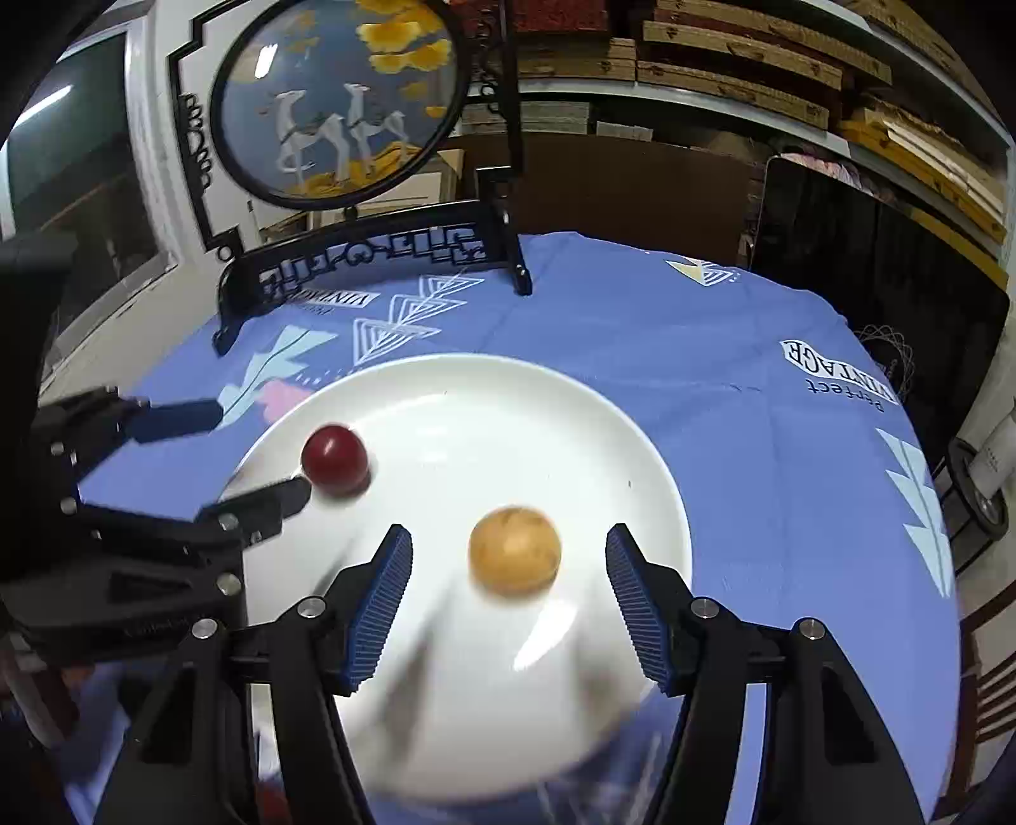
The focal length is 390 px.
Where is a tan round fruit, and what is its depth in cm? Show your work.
Pixel: (513, 545)
Edge pixels: (470, 560), (559, 542)
Apparent size = √((559 − 470)² + (560 − 542)²) = 91 px
Physical size ≈ 4.1 cm
Distance from the camera = focal length × physical size ÷ apparent size = 390 × 4.1 ÷ 91 = 17.6 cm
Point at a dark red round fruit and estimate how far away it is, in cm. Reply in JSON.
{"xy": [333, 456], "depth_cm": 19.9}
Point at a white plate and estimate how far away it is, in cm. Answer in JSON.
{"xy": [484, 694], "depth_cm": 14.4}
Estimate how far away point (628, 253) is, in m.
0.485
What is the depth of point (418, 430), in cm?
25.3
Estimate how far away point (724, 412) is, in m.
0.260
